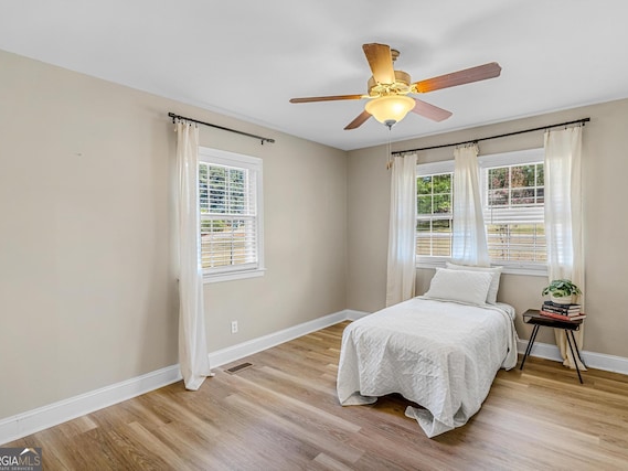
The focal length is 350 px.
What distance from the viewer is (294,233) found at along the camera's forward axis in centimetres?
448

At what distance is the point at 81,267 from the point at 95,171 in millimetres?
747

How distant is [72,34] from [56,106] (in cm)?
62

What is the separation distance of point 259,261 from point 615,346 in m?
3.65

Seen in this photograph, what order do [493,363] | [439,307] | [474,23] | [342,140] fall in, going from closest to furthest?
[474,23], [493,363], [439,307], [342,140]

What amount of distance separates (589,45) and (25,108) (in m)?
3.82

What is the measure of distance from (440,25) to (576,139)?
2223mm

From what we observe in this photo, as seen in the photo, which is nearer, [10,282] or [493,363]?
[10,282]

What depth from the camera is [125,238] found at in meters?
2.94

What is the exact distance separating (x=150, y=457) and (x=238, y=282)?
6.11 ft

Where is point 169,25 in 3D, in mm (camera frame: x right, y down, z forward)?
(-850, -1237, 2090)

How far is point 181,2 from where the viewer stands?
1873 mm

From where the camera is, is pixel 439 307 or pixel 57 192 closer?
pixel 57 192

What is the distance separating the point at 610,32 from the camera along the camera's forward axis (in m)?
2.09

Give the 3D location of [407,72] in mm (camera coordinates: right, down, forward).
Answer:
(728, -1264, 2684)

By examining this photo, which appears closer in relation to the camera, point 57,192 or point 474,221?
point 57,192

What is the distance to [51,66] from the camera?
2.58 meters

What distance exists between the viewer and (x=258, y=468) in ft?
6.73

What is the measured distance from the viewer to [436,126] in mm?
4024

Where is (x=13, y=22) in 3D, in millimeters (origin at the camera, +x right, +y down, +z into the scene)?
(-1729, -1229, 2072)

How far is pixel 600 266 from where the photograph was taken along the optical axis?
129 inches

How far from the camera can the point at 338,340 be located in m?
4.34

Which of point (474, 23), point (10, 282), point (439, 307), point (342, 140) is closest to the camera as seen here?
point (474, 23)
